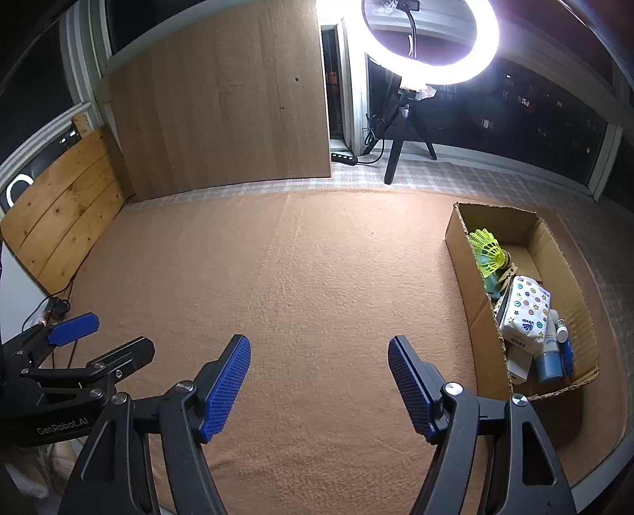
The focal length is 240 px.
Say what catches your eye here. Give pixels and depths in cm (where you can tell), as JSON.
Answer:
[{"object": "cardboard box", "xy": [462, 254], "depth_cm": 28.7}, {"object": "big orange-brown carpet", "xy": [317, 277], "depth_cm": 33.4}, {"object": "white tissue pack", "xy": [525, 311], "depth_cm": 19.4}, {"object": "bright ring light", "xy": [426, 44]}, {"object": "tall wooden board", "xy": [222, 111], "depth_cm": 40.1}, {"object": "blue bottle", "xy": [549, 365]}]

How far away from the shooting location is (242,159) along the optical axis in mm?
478

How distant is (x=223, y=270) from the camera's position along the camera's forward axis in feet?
1.177

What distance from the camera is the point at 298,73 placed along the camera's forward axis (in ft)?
1.135

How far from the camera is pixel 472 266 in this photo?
25.6 cm

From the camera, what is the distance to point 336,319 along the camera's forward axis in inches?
11.57

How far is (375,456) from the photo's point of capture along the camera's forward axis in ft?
0.630

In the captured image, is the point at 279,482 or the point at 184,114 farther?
the point at 184,114

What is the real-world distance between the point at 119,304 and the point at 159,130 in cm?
40.7

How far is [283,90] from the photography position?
1.219ft

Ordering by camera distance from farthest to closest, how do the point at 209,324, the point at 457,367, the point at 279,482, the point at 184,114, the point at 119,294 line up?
the point at 184,114 > the point at 119,294 > the point at 209,324 > the point at 457,367 > the point at 279,482

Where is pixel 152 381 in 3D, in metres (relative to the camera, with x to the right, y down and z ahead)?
(-0.225, 0.145, 0.253)

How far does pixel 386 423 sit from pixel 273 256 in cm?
27.5

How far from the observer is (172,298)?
1.096 feet

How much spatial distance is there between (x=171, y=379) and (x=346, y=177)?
486 mm

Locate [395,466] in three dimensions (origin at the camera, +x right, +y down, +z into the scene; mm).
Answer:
(78, 194, 182)

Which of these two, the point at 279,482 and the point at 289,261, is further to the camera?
the point at 289,261

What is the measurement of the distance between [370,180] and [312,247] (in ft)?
0.728
